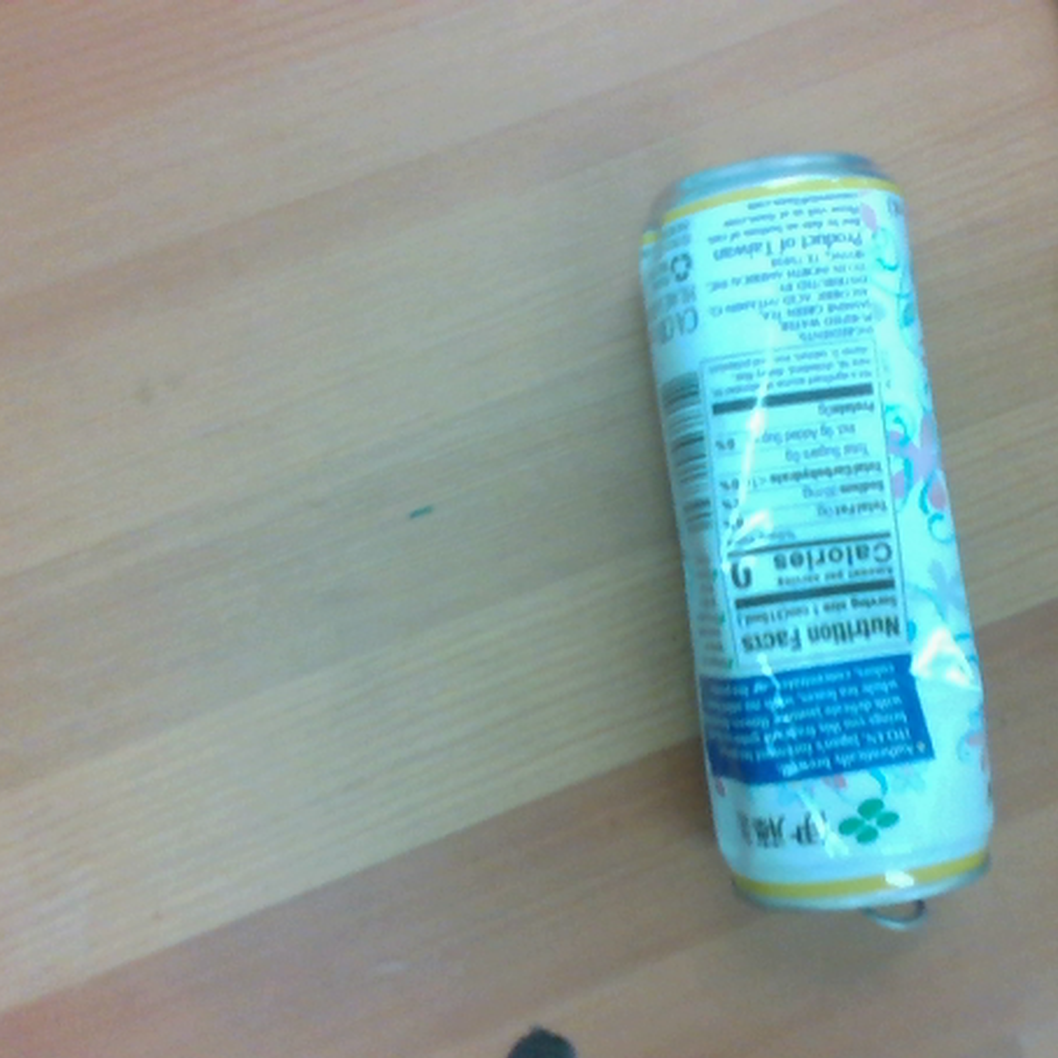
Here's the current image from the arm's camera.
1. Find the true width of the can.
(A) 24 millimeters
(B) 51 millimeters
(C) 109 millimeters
B
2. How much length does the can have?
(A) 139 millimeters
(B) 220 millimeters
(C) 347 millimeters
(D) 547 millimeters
A
